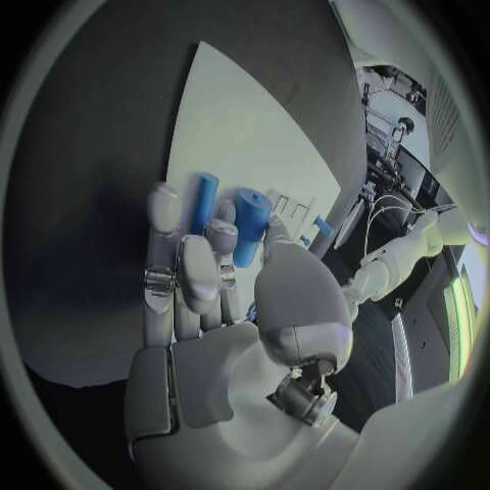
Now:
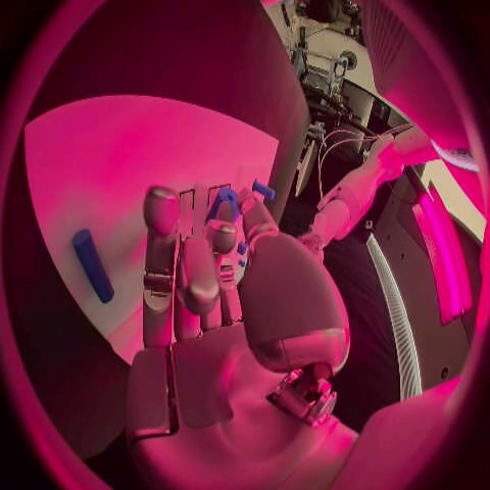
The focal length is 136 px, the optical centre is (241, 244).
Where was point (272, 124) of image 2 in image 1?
[339, 171]
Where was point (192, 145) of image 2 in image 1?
[291, 160]
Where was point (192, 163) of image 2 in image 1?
[287, 174]
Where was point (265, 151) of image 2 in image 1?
[330, 193]
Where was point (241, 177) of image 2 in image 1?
[311, 207]
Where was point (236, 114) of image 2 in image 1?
[321, 152]
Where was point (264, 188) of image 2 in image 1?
[325, 224]
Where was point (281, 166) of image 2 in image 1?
[335, 213]
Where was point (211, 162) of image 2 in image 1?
[297, 182]
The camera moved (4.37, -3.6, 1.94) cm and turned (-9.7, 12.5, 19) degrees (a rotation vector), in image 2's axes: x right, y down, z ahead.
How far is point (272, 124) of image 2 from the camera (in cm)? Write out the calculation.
Same point in image 1: (339, 171)
Lens distortion: too large to triangulate
Depth ≈ 22.7 cm
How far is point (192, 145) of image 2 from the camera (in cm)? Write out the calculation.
Same point in image 1: (291, 160)
Lens distortion: too large to triangulate
Depth ≈ 11.5 cm
